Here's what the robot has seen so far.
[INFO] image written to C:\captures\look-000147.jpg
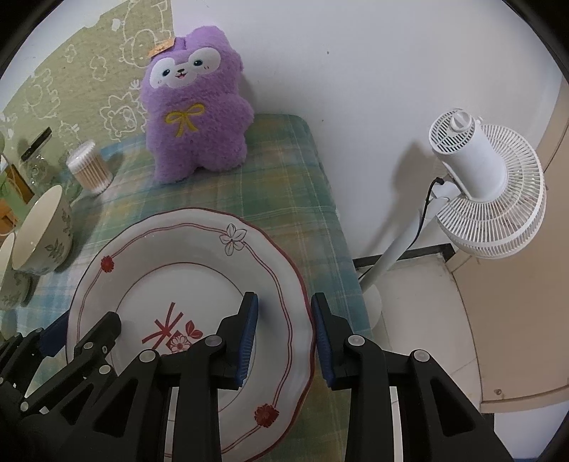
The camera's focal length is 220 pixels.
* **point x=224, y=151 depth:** 22 cm
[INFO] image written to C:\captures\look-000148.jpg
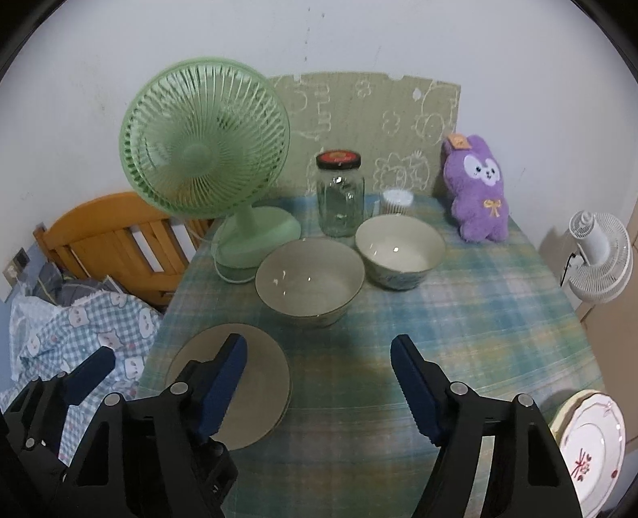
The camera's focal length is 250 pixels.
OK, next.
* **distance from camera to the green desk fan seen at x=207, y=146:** 23 cm
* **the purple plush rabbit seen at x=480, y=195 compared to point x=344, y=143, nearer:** the purple plush rabbit seen at x=480, y=195
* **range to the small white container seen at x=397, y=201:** 39 cm
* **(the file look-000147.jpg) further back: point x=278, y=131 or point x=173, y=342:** point x=278, y=131
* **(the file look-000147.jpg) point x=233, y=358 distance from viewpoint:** 7 cm
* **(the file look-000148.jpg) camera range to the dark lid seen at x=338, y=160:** 36 cm
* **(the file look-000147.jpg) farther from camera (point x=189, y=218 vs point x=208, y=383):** point x=189, y=218
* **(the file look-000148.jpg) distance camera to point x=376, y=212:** 45 cm
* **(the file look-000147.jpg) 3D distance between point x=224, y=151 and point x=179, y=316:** 18 cm
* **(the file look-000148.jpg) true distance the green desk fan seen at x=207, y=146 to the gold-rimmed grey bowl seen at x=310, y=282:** 21 cm
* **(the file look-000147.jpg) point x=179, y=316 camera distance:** 13 cm
